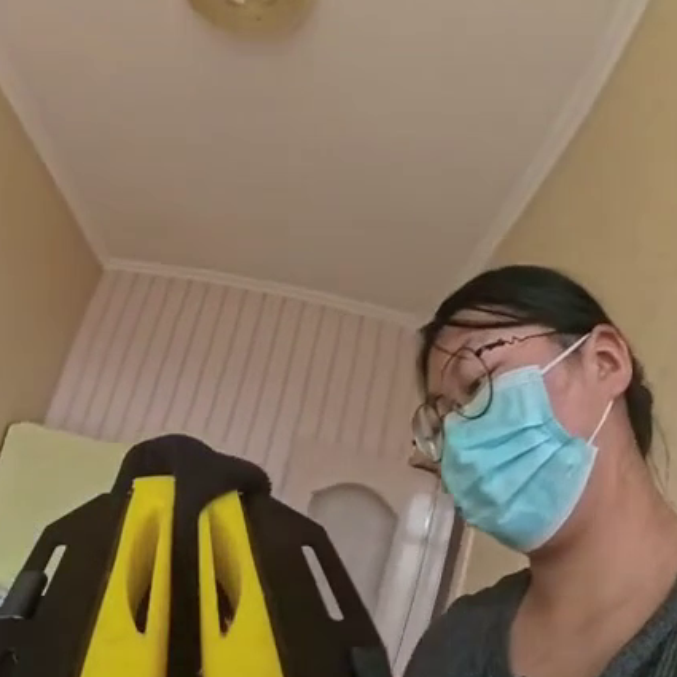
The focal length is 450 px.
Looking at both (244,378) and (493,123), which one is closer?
(493,123)

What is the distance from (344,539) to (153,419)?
4.586ft

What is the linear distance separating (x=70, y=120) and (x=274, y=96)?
1041mm

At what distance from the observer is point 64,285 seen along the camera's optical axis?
8.441 ft

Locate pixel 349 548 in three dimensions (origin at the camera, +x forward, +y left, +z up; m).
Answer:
(2.486, -0.112, -1.211)

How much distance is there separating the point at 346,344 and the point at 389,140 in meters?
1.412

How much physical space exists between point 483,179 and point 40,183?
7.679 feet

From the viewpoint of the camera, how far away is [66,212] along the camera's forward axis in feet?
8.160

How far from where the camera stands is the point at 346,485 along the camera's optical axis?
2684 millimetres

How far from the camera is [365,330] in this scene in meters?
3.248

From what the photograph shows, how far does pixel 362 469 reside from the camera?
275.7cm

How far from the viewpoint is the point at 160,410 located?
2.644 metres

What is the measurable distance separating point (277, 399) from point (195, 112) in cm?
172.7

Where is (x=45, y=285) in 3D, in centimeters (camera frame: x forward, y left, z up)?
(236.6, 170.7, 42.0)

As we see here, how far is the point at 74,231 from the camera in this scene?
2611mm

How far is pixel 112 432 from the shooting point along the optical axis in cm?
250.2

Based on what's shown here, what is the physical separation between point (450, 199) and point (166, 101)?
1.478 m

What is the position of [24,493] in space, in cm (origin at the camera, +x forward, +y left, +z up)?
(194.6, 170.9, -78.0)

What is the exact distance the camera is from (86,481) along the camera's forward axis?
2076 millimetres
